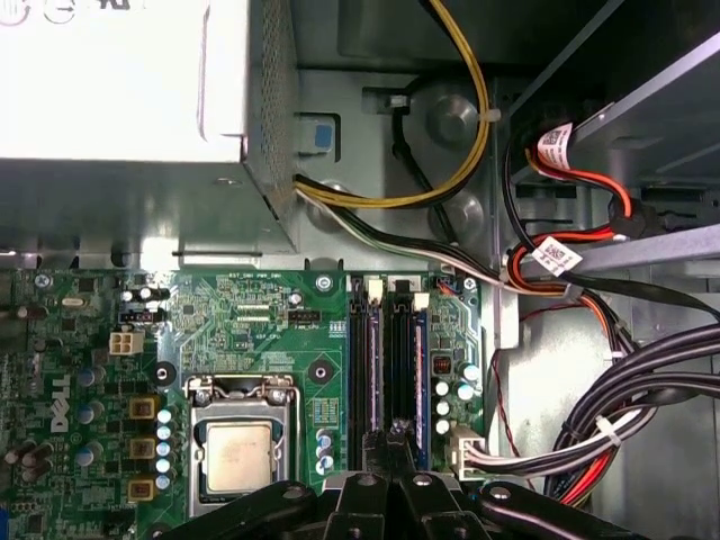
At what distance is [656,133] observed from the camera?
0.164 meters

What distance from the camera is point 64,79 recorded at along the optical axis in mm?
77

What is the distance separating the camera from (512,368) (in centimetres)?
24.2

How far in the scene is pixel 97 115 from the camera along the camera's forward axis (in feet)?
0.253

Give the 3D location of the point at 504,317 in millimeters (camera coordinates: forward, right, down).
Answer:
(231, 75, 22)

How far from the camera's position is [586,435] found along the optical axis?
0.177m

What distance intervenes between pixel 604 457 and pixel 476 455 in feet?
0.165

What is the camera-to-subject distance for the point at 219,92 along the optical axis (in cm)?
7.9

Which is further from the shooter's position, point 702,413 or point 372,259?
point 702,413

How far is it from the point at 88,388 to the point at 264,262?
0.102m

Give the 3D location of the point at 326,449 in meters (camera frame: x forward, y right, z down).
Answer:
(0.215, -0.016, 0.085)

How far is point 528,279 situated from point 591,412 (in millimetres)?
63

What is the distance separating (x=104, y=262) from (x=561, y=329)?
0.797 ft

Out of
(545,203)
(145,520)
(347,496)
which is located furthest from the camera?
(545,203)

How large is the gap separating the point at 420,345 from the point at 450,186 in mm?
73

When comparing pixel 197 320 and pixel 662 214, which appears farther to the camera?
pixel 662 214

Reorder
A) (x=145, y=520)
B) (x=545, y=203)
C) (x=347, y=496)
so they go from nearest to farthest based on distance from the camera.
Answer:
1. (x=347, y=496)
2. (x=145, y=520)
3. (x=545, y=203)

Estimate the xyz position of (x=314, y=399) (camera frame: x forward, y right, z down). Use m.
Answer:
(0.217, -0.022, 0.061)

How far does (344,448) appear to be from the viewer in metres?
0.216

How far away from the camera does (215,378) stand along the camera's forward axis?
21.2cm

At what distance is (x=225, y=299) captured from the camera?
21.7 cm

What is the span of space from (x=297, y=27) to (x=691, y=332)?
0.205m
